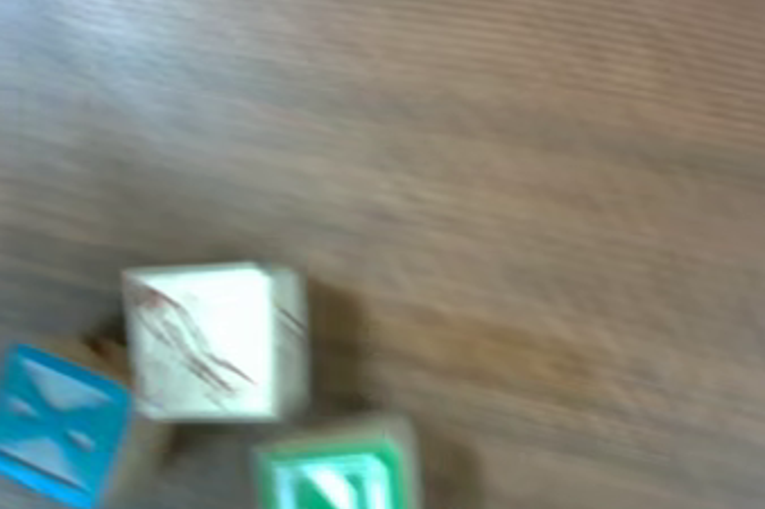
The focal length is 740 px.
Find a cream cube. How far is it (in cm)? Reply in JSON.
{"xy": [216, 315], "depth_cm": 14.7}
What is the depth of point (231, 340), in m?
0.147
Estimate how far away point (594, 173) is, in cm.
16.4
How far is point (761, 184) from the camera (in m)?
0.160
